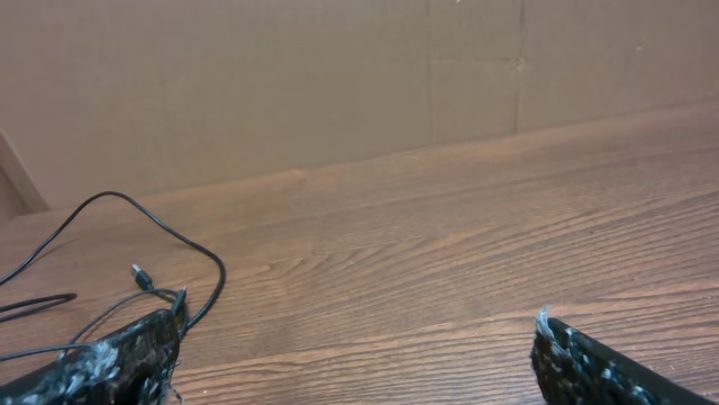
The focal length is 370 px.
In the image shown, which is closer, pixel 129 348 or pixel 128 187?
pixel 129 348

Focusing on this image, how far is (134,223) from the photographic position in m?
0.54

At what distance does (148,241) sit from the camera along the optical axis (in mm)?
486

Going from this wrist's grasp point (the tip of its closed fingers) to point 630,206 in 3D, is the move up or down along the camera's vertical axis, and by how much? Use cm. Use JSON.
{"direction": "up", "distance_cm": 3.0}

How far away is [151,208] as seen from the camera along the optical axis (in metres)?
0.57

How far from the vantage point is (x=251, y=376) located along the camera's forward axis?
0.933ft

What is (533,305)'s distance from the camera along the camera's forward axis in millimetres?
304

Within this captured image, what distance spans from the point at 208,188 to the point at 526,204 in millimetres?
486

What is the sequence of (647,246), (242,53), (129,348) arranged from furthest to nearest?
(242,53) > (647,246) > (129,348)

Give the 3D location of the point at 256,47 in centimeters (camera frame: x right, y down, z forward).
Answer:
(-15.3, -22.8, 53.3)

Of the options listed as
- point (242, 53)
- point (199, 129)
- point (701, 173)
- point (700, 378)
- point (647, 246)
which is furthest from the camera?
point (199, 129)

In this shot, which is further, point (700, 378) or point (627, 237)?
point (627, 237)

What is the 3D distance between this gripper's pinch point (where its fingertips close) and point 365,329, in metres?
0.23

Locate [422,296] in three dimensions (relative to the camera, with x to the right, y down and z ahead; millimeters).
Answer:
(56, 84, 331)

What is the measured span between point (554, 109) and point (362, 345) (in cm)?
53.6

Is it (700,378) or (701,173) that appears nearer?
(700,378)

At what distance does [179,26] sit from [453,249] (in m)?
0.48

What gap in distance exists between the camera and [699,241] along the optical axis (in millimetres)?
340

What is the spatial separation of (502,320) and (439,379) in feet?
0.25

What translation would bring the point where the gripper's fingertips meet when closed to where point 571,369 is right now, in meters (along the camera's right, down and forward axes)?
(0.047, 0.003, -0.016)

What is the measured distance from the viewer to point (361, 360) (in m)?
0.28

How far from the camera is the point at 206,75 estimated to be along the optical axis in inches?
21.46

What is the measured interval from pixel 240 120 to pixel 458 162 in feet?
1.14

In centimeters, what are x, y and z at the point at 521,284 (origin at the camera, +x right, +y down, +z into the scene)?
(14.5, 7.2, 32.6)

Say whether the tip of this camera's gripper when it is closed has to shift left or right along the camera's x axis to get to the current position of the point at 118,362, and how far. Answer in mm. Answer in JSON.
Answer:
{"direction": "left", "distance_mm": 48}

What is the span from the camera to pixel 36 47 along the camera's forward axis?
0.51m

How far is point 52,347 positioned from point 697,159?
76.1 centimetres
